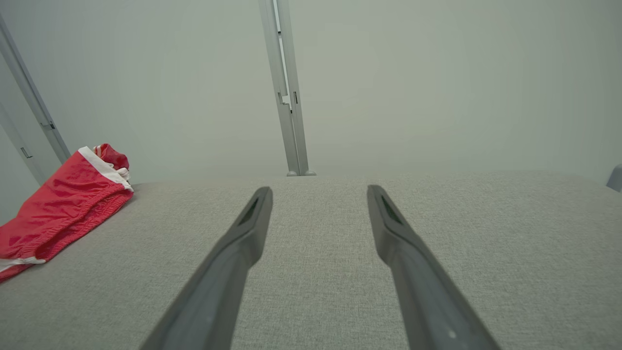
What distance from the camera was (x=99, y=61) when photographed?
2.602 ft

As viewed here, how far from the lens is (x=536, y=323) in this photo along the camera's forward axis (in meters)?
0.192

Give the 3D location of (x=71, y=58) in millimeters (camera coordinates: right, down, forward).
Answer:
(-842, -408, 804)

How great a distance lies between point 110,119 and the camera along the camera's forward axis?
2.910ft

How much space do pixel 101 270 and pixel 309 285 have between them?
0.281 m

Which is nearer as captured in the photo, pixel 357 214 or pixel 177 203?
pixel 357 214

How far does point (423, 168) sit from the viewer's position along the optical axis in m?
0.758

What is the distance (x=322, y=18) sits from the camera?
0.632 meters

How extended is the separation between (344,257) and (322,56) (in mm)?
583

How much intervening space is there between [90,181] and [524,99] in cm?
105.3

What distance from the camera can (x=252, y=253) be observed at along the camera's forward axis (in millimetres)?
84

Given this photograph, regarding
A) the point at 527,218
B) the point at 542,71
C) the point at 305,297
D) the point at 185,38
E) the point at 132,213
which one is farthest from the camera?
the point at 185,38

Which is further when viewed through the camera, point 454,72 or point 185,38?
point 185,38

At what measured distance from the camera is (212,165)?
89.6 centimetres

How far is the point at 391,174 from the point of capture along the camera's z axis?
18.69 inches

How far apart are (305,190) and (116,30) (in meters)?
0.836

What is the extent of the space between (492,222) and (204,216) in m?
0.419

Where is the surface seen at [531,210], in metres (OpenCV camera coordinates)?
(0.308, 0.051, 0.323)

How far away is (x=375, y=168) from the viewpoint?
78.9 cm

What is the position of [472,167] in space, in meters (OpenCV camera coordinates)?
(0.502, -0.018, 0.731)

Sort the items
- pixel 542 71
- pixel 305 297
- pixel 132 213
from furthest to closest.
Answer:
pixel 542 71 → pixel 132 213 → pixel 305 297

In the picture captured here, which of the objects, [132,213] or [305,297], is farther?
[132,213]

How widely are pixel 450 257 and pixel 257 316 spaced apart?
8.41 inches
